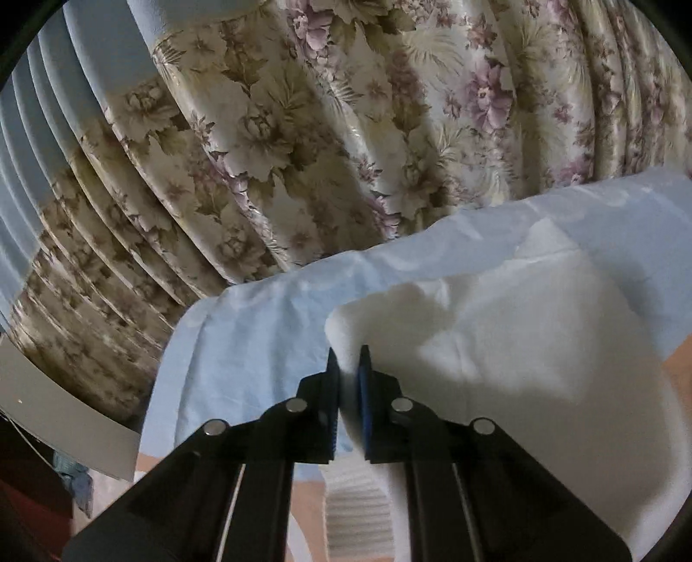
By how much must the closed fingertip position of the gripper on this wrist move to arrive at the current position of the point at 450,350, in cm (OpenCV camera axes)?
(5.8, 0.3, 0.8)

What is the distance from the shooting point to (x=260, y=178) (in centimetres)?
38.3

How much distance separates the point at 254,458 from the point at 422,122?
0.53 m

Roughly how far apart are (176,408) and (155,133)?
46.8 cm

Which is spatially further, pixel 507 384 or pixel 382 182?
pixel 382 182

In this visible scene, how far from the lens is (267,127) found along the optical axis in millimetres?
376

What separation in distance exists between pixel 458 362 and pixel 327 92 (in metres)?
0.42

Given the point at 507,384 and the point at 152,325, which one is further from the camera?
the point at 152,325

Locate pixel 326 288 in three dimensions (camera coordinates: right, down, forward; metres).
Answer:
(-0.021, 0.004, 0.281)

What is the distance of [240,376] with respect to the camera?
23.7 centimetres

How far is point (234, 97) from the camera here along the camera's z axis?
0.31 meters

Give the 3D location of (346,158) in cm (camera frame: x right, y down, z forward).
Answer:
(-0.1, -23.5, 45.9)

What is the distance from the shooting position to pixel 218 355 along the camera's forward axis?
10.44 inches

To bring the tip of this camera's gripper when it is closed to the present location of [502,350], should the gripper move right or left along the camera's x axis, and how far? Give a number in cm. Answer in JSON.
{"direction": "right", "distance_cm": 9.1}

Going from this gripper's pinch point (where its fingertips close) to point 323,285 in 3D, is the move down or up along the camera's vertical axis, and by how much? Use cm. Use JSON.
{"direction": "up", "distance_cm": 3.4}

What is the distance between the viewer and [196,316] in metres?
0.33

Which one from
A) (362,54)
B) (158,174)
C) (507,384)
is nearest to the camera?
(507,384)

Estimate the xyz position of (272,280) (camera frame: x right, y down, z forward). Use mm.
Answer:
(-92, -5, 325)

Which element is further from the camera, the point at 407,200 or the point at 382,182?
the point at 407,200

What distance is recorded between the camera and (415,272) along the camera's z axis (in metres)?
0.25

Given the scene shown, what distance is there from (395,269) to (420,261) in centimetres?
2.6

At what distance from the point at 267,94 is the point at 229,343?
0.41m

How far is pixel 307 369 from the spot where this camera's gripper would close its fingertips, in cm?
10.4

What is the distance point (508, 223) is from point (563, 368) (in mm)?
186

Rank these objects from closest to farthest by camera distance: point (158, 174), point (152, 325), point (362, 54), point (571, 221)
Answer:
1. point (571, 221)
2. point (362, 54)
3. point (158, 174)
4. point (152, 325)

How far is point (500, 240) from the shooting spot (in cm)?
23.7

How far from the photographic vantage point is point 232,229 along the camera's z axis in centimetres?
53.0
